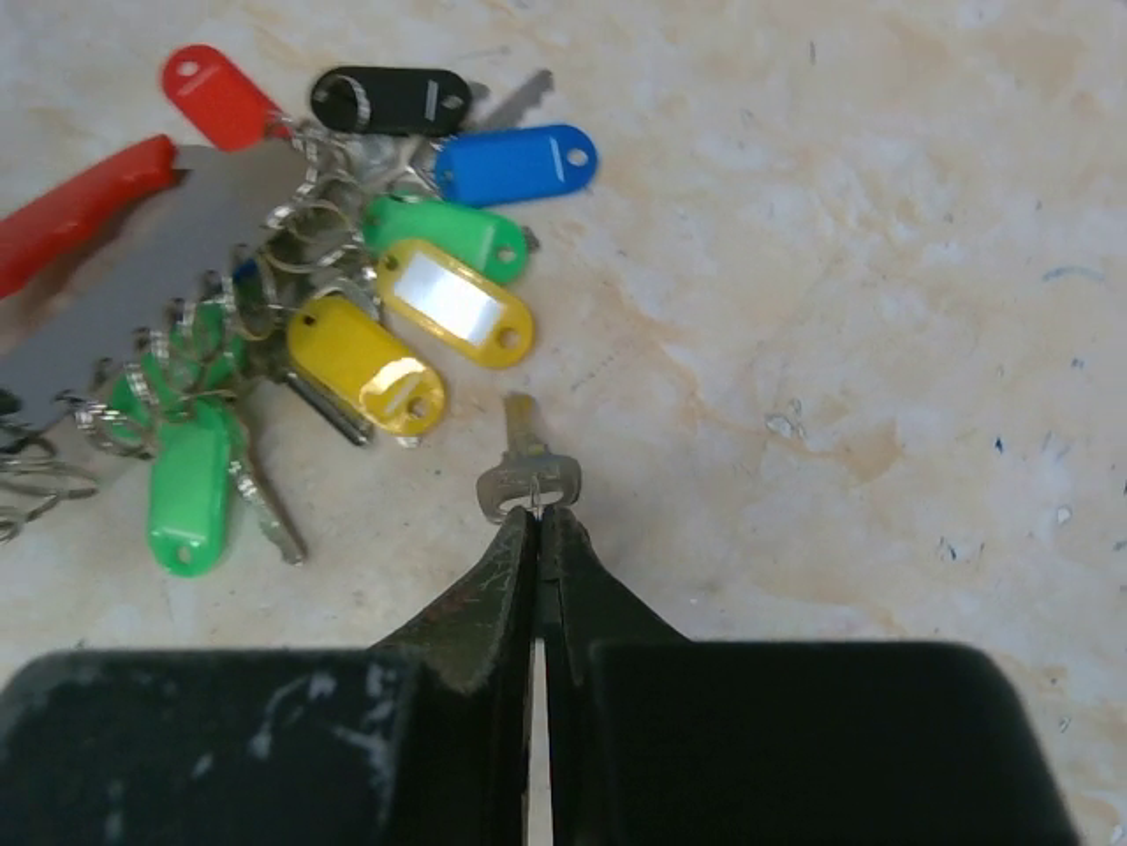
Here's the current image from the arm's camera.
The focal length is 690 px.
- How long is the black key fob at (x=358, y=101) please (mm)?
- ~48mm.
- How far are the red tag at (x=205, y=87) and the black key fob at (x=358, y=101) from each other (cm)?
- ~4.9cm.
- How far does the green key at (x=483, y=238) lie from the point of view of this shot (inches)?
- ~7.9in.
